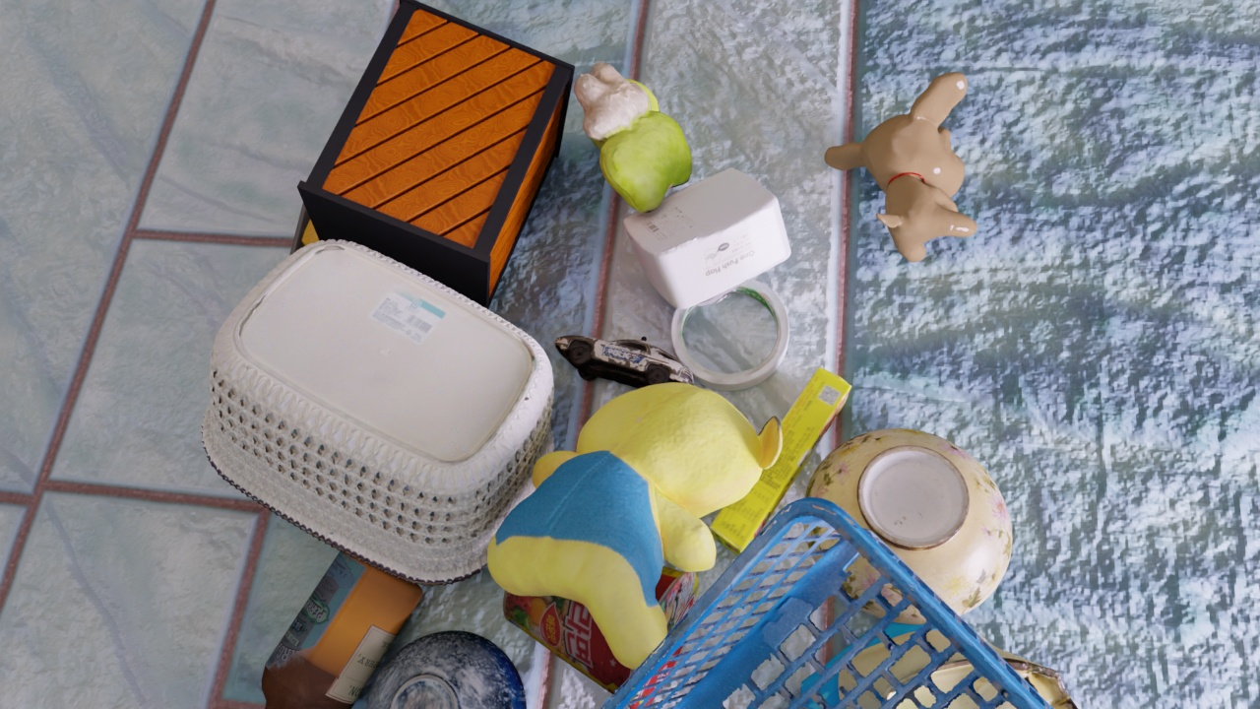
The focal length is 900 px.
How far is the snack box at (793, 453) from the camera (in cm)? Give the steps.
Opposite edges: (838, 375), (724, 544)
Physical span ≈ 15.1 cm
Apparent span = √((838 − 724)² + (544 − 375)²) = 204 px
Depth = focal length × physical span ÷ apparent span = 900 × 15.1 ÷ 204 = 66.6 cm
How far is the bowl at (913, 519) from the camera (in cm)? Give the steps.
Opposite edges: (834, 449), (1001, 580)
Physical span ≈ 14.7 cm
Apparent span = √((1001 − 834)² + (580 − 449)²) = 212 px
Depth = focal length × physical span ÷ apparent span = 900 × 14.7 ÷ 212 = 62.4 cm
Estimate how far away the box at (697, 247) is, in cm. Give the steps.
Opposite edges: (643, 270), (778, 203)
Physical span ≈ 12.0 cm
Apparent span = √((778 − 643)² + (270 − 203)²) = 151 px
Depth = focal length × physical span ÷ apparent span = 900 × 12.0 ÷ 151 = 71.5 cm
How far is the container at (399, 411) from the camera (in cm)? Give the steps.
Opposite edges: (221, 324), (527, 496)
Physical span ≈ 24.7 cm
Apparent span = √((527 − 221)² + (496 − 324)²) = 351 px
Depth = focal length × physical span ÷ apparent span = 900 × 24.7 ÷ 351 = 63.3 cm
